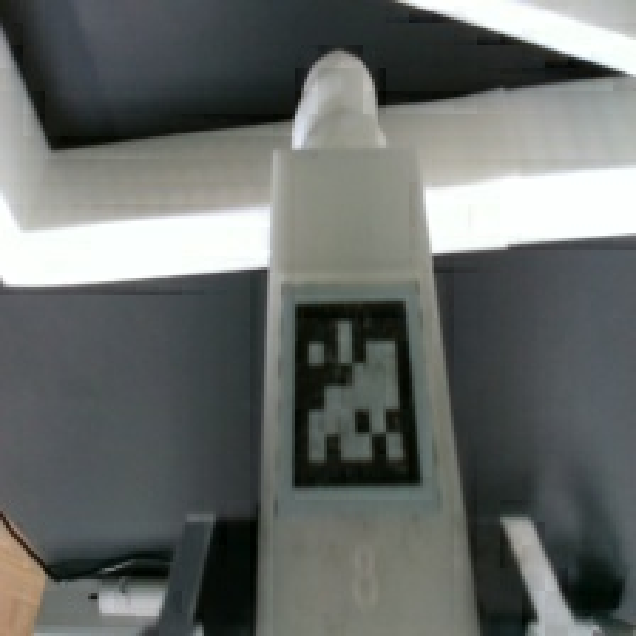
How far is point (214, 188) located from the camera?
0.607 feet

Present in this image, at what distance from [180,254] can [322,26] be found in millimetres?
79

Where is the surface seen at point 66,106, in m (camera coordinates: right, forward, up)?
(-0.112, 0.198, 0.051)

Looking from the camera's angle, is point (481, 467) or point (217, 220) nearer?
point (217, 220)

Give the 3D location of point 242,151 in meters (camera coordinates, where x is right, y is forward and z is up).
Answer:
(-0.034, 0.191, 0.039)

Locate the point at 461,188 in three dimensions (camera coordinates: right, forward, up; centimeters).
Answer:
(5.2, 16.9, 2.6)

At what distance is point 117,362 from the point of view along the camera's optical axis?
283mm

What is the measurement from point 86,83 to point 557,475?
316mm

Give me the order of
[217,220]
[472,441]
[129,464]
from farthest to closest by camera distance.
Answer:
[129,464] → [472,441] → [217,220]

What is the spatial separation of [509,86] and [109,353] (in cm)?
23.9

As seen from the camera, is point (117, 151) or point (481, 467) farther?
point (481, 467)

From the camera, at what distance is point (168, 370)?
0.934ft

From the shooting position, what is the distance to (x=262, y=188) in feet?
0.598

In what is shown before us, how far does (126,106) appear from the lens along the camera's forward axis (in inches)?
7.76

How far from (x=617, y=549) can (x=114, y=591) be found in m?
0.455

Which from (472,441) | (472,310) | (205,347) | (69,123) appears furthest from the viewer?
(472,441)

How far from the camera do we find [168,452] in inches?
13.04

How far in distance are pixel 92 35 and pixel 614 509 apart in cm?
37.5

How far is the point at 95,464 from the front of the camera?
0.345m

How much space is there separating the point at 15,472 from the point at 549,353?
39.1cm

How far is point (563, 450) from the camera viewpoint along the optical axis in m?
0.302

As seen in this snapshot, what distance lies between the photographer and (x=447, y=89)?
18.5 cm
